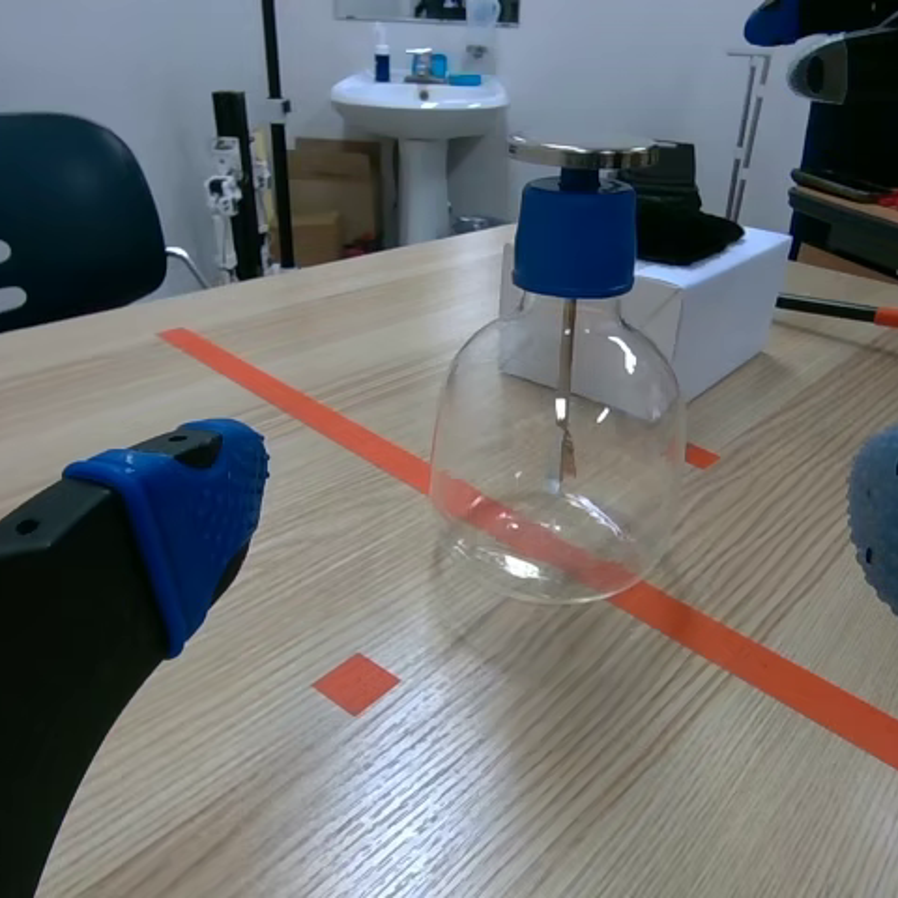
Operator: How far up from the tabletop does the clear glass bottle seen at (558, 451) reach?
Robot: about 4.1 in
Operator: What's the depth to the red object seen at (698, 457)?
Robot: about 14.7 in
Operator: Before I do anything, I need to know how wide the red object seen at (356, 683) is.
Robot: about 0.7 in
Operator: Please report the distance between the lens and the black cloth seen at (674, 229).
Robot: about 17.2 in
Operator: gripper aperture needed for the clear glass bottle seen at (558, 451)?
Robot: about 3.4 in
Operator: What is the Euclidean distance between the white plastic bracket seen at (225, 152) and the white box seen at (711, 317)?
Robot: about 64.0 in
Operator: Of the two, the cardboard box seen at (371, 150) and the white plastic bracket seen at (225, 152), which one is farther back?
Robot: the cardboard box
